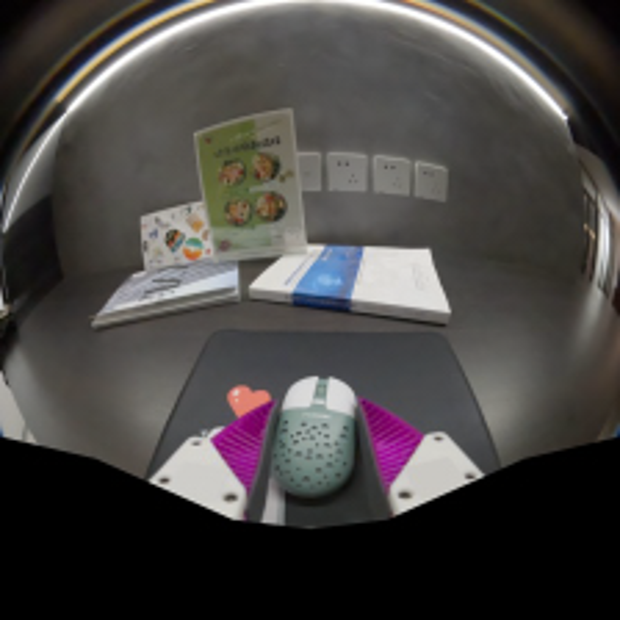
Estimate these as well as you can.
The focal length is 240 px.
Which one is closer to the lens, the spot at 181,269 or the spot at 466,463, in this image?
The spot at 466,463
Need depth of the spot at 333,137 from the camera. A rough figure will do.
0.43 m
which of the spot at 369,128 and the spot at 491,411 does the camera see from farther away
The spot at 369,128
